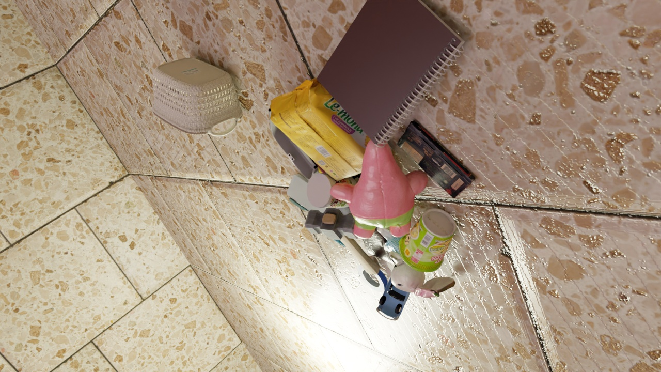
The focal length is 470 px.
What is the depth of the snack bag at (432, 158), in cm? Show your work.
Edges: (405, 130), (465, 188)
Real size ~ 15.3 cm
Size in the image = sqrt((465 - 405)**2 + (188 - 130)**2) = 83 px
Distance = focal length * real size / size in the image = 470 * 15.3 / 83 = 86.6 cm
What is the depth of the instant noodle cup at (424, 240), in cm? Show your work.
Edges: (442, 209), (412, 268)
Real size ~ 13.3 cm
Size in the image = sqrt((442 - 412)**2 + (268 - 209)**2) = 66 px
Distance = focal length * real size / size in the image = 470 * 13.3 / 66 = 94.7 cm
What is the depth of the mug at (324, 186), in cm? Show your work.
Edges: (310, 202), (346, 203)
Real size ~ 8.2 cm
Size in the image = sqrt((346 - 310)**2 + (203 - 202)**2) = 36 px
Distance = focal length * real size / size in the image = 470 * 8.2 / 36 = 107.1 cm
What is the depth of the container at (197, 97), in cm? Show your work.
Edges: (152, 103), (240, 103)
Real size ~ 23.3 cm
Size in the image = 240 - 152 = 88 px
Distance = focal length * real size / size in the image = 470 * 23.3 / 88 = 124.4 cm
